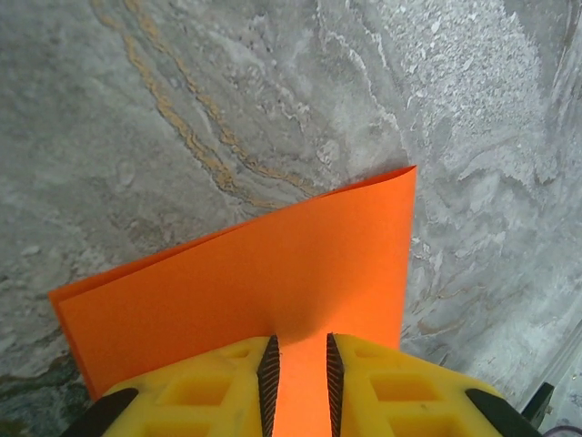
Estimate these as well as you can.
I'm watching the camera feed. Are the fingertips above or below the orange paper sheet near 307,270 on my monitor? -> Below.
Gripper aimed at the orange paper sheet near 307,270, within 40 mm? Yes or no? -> Yes.
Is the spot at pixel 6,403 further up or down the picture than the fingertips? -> Down.
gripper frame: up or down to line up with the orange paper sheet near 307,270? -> Up.
